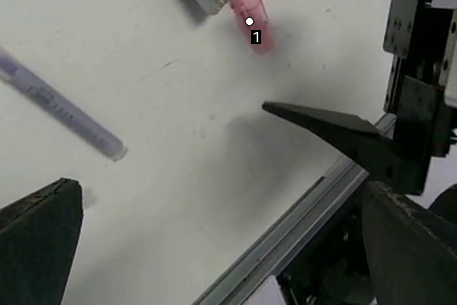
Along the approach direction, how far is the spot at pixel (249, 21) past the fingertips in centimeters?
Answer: Approximately 23.9 centimeters
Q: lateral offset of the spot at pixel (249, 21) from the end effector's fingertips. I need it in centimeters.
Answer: 1.3 centimeters right
